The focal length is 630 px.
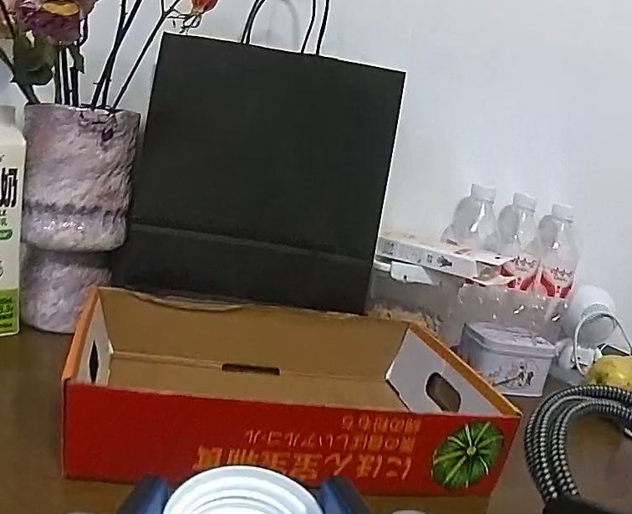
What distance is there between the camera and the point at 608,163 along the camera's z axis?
82.9 cm

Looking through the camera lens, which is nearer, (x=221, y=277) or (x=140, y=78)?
(x=221, y=277)

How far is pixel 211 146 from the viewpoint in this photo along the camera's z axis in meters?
0.63

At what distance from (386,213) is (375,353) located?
207 mm

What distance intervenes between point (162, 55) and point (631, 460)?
25.39 inches

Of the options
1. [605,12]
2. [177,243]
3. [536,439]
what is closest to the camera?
[536,439]

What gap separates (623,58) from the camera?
801 millimetres

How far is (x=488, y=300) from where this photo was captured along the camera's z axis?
2.549ft

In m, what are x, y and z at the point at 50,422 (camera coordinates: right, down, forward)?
(-0.206, 0.126, 0.442)

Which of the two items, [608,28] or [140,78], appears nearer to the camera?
[140,78]

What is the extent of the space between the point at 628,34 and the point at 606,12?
4.7cm

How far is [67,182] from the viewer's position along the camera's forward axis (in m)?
0.59

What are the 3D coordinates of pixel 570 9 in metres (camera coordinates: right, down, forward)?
(0.359, -0.351, 0.775)

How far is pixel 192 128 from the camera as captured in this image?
0.62 metres

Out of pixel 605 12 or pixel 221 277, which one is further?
pixel 605 12

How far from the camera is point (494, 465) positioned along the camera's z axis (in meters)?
0.45

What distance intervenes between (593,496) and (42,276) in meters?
0.59

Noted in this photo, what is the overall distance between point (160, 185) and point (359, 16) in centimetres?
33.0

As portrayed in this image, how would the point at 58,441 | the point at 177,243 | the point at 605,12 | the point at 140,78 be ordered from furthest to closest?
the point at 605,12 > the point at 140,78 > the point at 177,243 > the point at 58,441

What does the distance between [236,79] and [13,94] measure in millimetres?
287

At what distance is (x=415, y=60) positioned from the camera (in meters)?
0.76

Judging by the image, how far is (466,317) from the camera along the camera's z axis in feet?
2.52

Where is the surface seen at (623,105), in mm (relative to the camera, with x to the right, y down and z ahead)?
(449, -229, 816)
